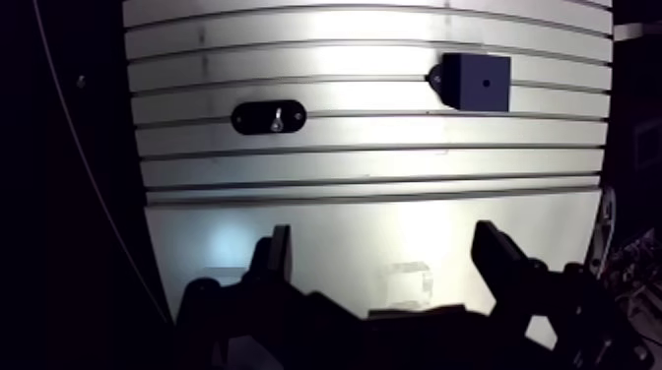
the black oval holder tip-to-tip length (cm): 10.4
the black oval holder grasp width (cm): 4.5
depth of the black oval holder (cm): 50.5
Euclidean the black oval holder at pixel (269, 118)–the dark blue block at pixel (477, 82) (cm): 28.0
